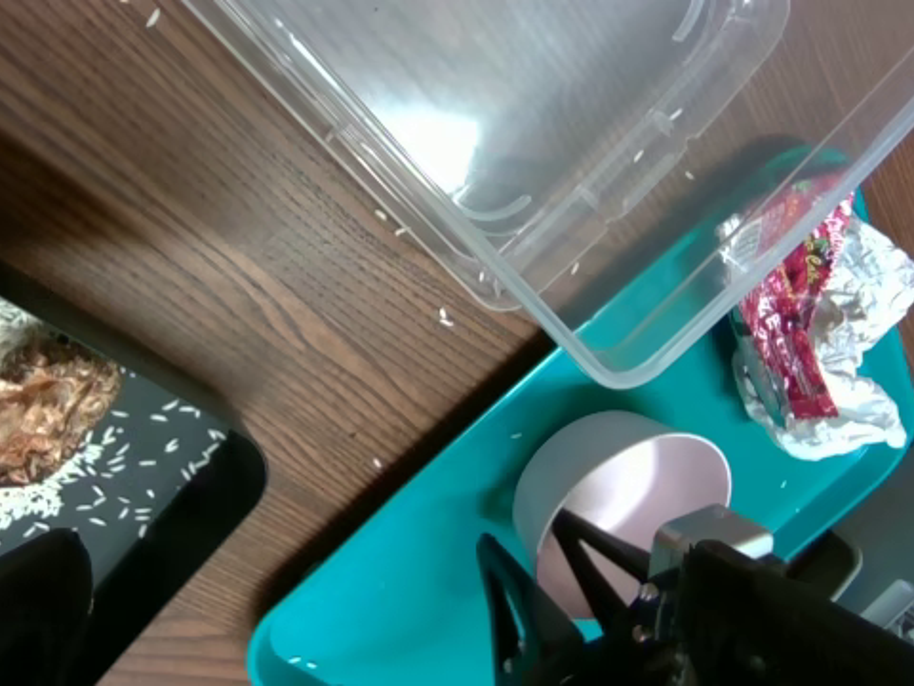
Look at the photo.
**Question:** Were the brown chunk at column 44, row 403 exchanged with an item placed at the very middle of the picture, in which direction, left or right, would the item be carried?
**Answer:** Left.

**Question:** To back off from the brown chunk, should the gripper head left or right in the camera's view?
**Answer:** Right.

